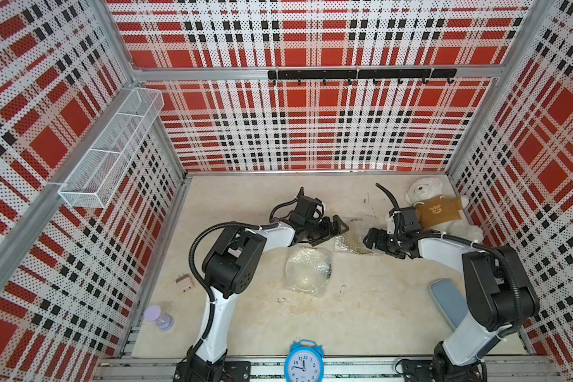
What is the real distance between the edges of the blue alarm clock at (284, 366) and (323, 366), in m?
0.103
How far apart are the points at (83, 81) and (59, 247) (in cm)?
42.2
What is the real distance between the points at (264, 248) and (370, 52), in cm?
69.6
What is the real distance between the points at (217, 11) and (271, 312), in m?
0.881
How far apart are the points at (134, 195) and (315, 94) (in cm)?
70.6
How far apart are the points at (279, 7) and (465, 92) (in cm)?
68.2
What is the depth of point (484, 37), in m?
0.854
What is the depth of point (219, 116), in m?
1.068
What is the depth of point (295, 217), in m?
0.837
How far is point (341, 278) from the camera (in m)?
0.931
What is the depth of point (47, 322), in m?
0.620
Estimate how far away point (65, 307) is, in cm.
67.0
